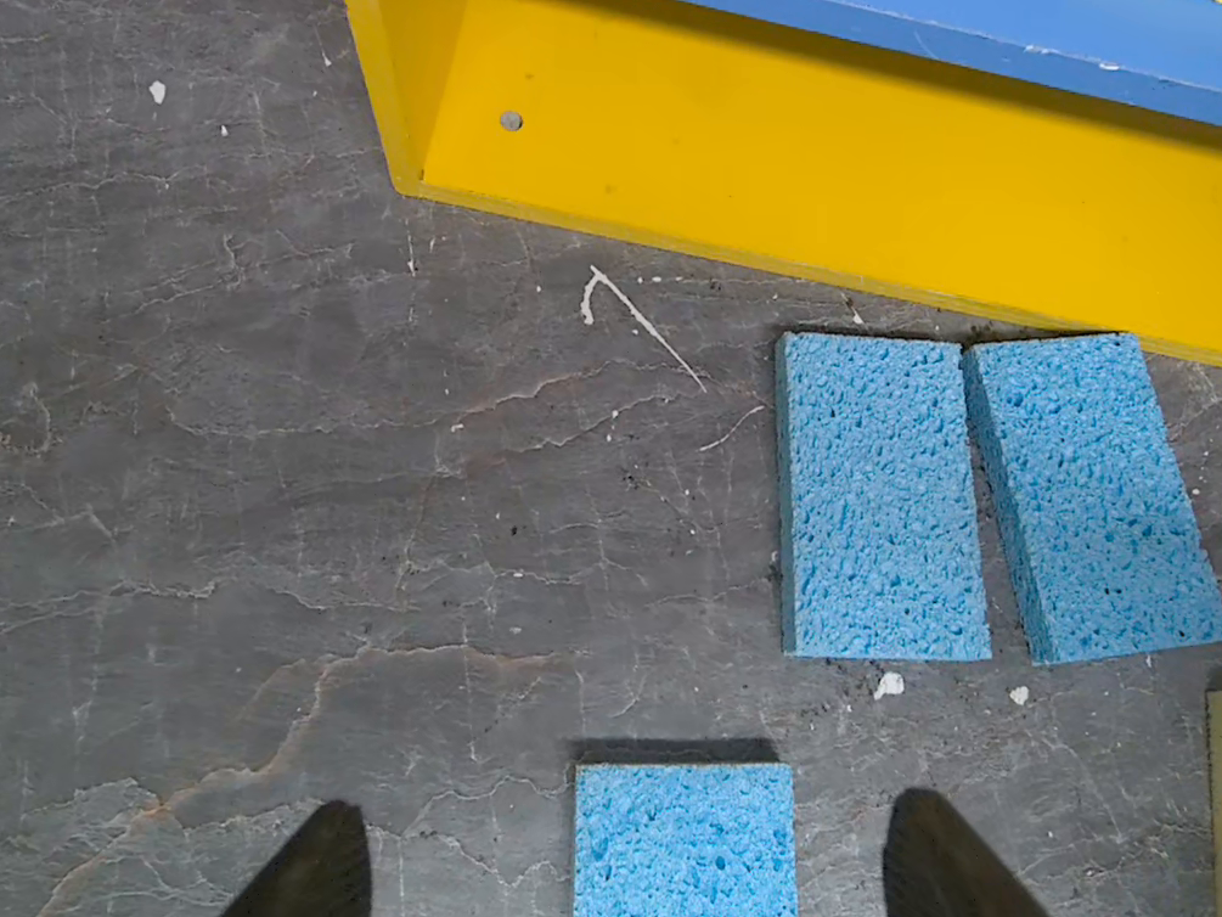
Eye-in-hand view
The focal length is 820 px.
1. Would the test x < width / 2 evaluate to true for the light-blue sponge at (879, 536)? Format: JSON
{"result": "no"}
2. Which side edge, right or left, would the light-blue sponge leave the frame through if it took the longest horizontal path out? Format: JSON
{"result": "left"}
